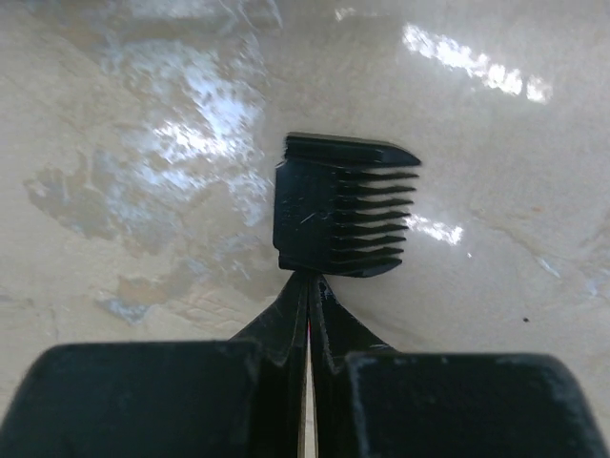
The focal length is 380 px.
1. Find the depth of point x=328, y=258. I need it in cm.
13.6 centimetres
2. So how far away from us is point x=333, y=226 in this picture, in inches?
5.2 inches
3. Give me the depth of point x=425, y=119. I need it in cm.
12.3 centimetres
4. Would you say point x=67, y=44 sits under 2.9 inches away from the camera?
no
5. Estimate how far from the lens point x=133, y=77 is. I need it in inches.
5.0 inches
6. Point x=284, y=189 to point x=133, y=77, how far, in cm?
6.3 centimetres
